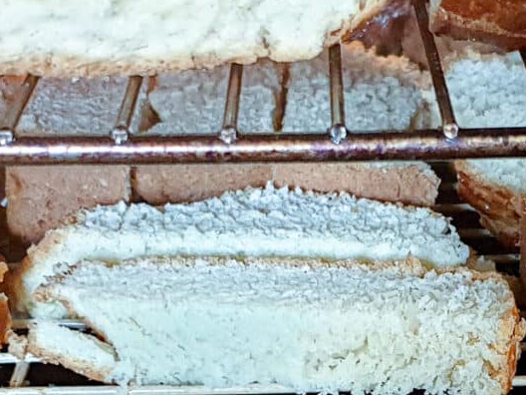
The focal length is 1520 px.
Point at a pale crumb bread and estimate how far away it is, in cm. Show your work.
Location: (293, 325)
Edge pixels: (32, 330), (521, 334)
Span in pixels = √((521 - 32)² + (334 - 330)²) = 489 px
Physical span ≈ 11.9 cm
Depth = focal length × physical span / span in pixels = 1520 × 11.9 / 489 = 37.0 cm
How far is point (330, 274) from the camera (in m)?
0.379
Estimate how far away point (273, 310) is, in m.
0.365
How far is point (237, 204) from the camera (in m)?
0.398
